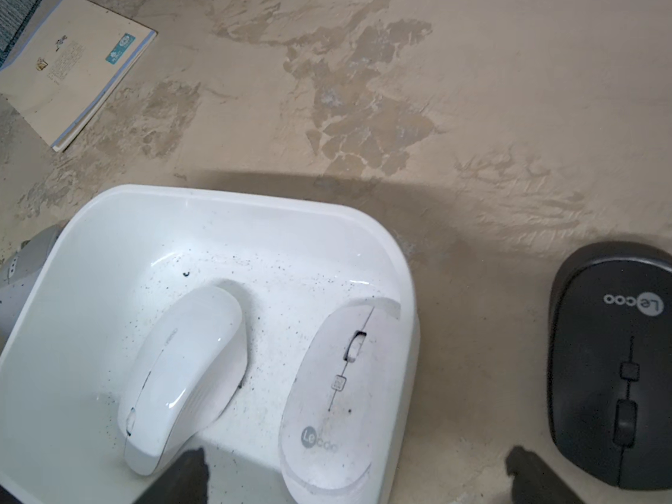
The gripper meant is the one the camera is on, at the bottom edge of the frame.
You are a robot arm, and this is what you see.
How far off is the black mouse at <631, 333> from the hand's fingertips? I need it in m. 0.13
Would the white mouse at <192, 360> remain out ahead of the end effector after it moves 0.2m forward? no
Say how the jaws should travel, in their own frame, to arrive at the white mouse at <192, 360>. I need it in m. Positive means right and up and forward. -0.10, -0.08, 0.12
